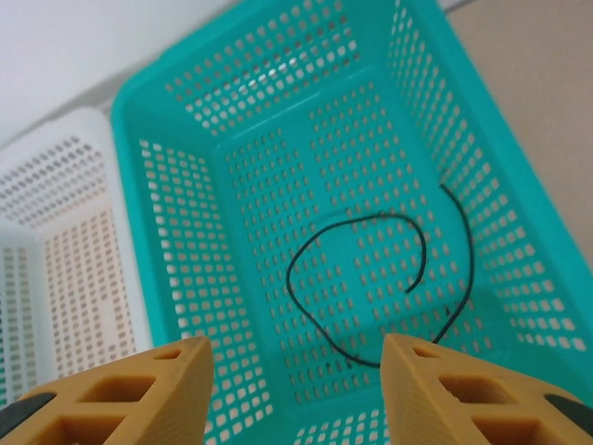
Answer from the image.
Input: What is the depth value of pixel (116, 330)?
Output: about 39.2 cm
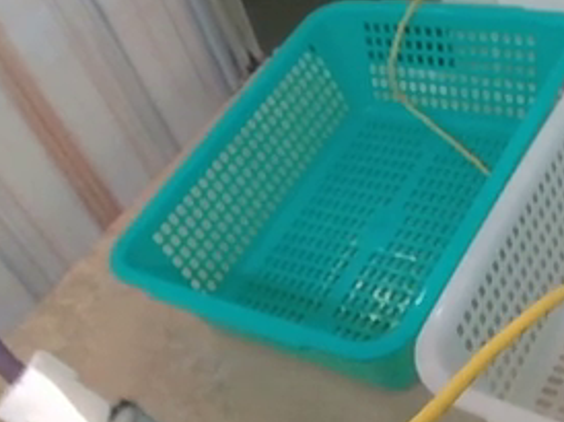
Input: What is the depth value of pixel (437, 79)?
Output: about 74.9 cm
